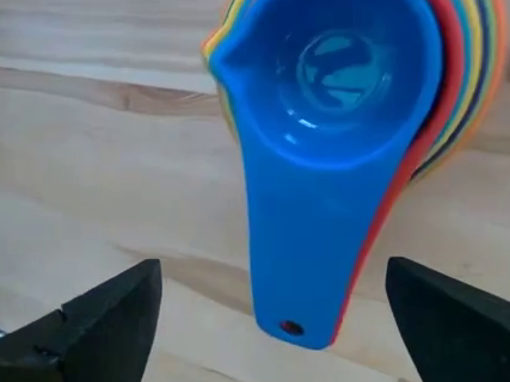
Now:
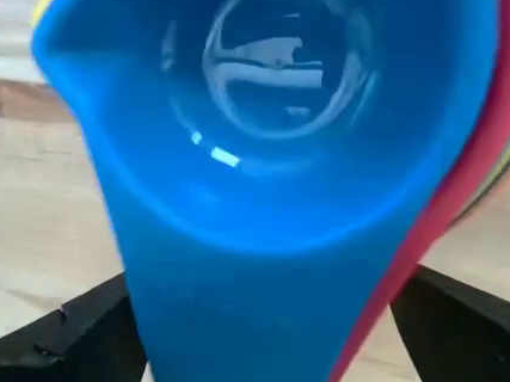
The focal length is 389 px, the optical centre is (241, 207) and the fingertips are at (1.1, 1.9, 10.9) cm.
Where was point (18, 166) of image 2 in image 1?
[135, 146]
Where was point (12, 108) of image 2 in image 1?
[136, 104]
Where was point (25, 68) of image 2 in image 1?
[150, 76]
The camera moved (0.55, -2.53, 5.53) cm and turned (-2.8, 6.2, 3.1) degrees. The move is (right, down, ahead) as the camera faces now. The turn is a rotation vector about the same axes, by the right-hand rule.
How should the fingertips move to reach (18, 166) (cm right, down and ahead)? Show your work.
In image 1: (135, 146)
Lens distortion: small
Corrected for the turn = (135, 146) rotated by (2.8, -6.2, -3.1) degrees = (83, 131)
Parallax in x = 83 - 18 = 65 px
Pixels from centre = 83 - 241 = -158 px
Depth = (focal length * move right - pixels from centre * move ahead) / parallax = (389 * 0.55 - (-158) * 5.53) / 65 = (213.95 - (-873.74)) / 65 = 1087.69 / 65 = 16.7 cm
Right of the camera = (x - centre x) * depth / focal length = (18 - 241) * 16.7 / 389 = -9.6 cm
Down from the camera = (y - centre y) * depth / focal length = (166 - 207) * 16.7 / 389 = -1.8 cm
Offset = (right, down, depth) - fingertips = (-9.6, -1.8, 16.7) - (1.1, 1.9, 10.9) = (-10.7, -3.7, 5.8) cm
Is that point where the fingertips would close? no
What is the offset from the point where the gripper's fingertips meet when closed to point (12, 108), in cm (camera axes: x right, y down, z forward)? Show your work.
In image 1: (136, 104)
Lens distortion: small
Corrected for the turn = (136, 104) rotated by (2.8, -6.2, -3.1) degrees = (81, 86)
Parallax in x = 81 - 12 = 69 px
Pixels from centre = 81 - 241 = -160 px
Depth = (focal length * move right - pixels from centre * move ahead) / parallax = (389 * 0.55 - (-160) * 5.53) / 69 = (213.95 - (-884.8)) / 69 = 1098.75 / 69 = 15.9 cm
Right of the camera = (x - centre x) * depth / focal length = (12 - 241) * 15.9 / 389 = -9.4 cm
Down from the camera = (y - centre y) * depth / focal length = (108 - 207) * 15.9 / 389 = -4.0 cm
Offset = (right, down, depth) - fingertips = (-9.4, -4.0, 15.9) - (1.1, 1.9, 10.9) = (-10.5, -5.9, 5.0) cm
Is that point where the fingertips would close? no
